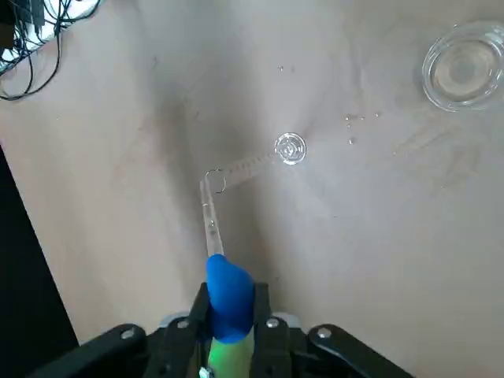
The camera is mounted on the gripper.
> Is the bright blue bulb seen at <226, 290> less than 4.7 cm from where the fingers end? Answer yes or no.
yes
